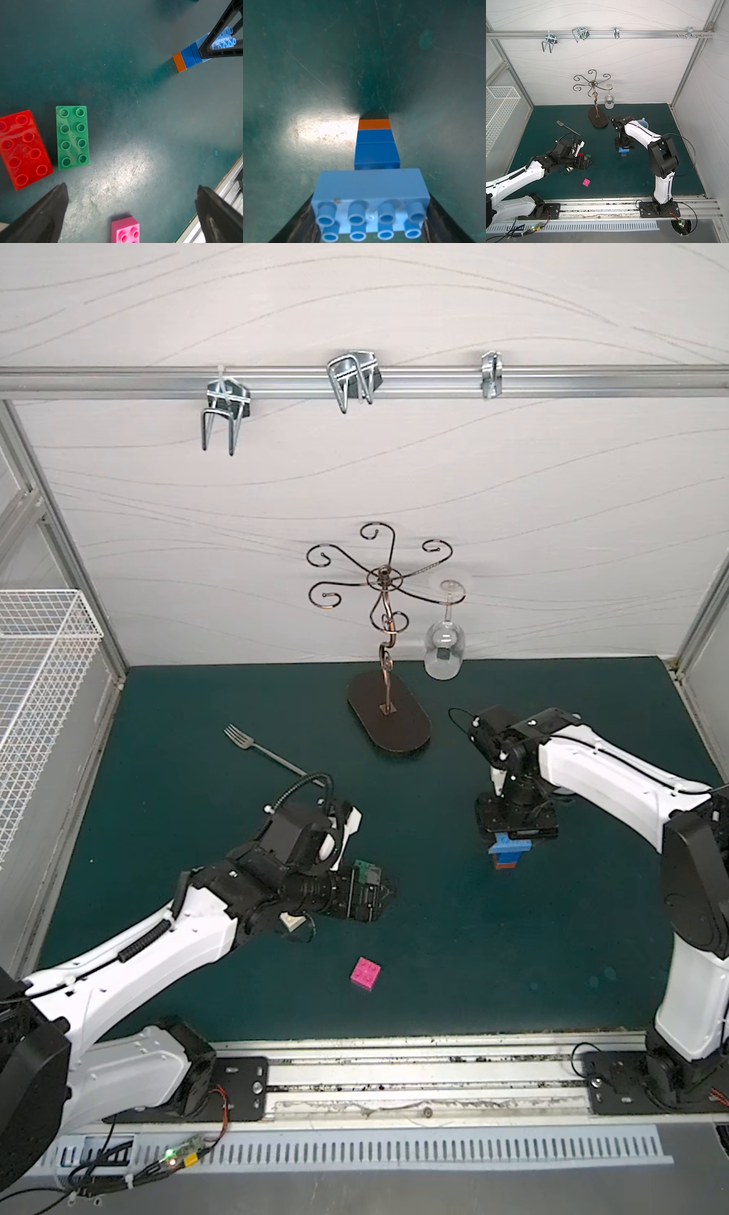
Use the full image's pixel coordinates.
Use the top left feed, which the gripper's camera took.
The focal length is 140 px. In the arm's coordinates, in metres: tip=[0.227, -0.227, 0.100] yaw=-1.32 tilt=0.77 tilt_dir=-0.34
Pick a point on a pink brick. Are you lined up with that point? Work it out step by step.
Pink brick: at (125, 230)
Going straight down, the gripper lands at: (99, 170)
Offset right in the picture ≈ 0.028 m
Offset up in the picture ≈ -0.064 m
Picture right, in the arm's axes = (cos(yaw), sin(yaw)) = (cos(-1.32), sin(-1.32)) = (0.248, -0.969)
Picture up, in the arm's axes = (-sin(yaw), cos(yaw)) = (0.969, 0.248)
Move = offset right * picture right + offset up * picture up = 0.028 * (0.248, -0.969) + (-0.064) * (0.969, 0.248) = (-0.055, -0.043) m
Target = tip + move = (0.227, -0.227) + (-0.055, -0.043) = (0.172, -0.270) m
Length of the move = sqrt((-0.055)^2 + (-0.043)^2) = 0.070 m
Lined up (within 0.02 m)? 0.070 >= 0.02, so no
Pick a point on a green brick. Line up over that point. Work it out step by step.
Green brick: at (72, 137)
Going straight down, the gripper lands at: (99, 170)
Offset right in the picture ≈ -0.035 m
Offset up in the picture ≈ 0.039 m
Picture right, in the arm's axes = (cos(yaw), sin(yaw)) = (cos(-1.32), sin(-1.32)) = (0.248, -0.969)
Picture up, in the arm's axes = (-sin(yaw), cos(yaw)) = (0.969, 0.248)
Move = offset right * picture right + offset up * picture up = -0.035 * (0.248, -0.969) + 0.039 * (0.969, 0.248) = (0.029, 0.044) m
Target = tip + move = (0.227, -0.227) + (0.029, 0.044) = (0.256, -0.183) m
Length of the move = sqrt(0.029^2 + 0.044^2) = 0.053 m
Lined up before moving (within 0.02 m)? 0.053 >= 0.02, so no
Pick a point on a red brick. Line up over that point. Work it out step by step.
Red brick: at (20, 149)
Going straight down, the gripper lands at: (99, 170)
Offset right in the picture ≈ -0.078 m
Offset up in the picture ≈ 0.028 m
Picture right, in the arm's axes = (cos(yaw), sin(yaw)) = (cos(-1.32), sin(-1.32)) = (0.248, -0.969)
Picture up, in the arm's axes = (-sin(yaw), cos(yaw)) = (0.969, 0.248)
Move = offset right * picture right + offset up * picture up = -0.078 * (0.248, -0.969) + 0.028 * (0.969, 0.248) = (0.008, 0.083) m
Target = tip + move = (0.227, -0.227) + (0.008, 0.083) = (0.235, -0.144) m
Length of the move = sqrt(0.008^2 + 0.083^2) = 0.083 m
Lined up before moving (within 0.02 m)? 0.083 >= 0.02, so no
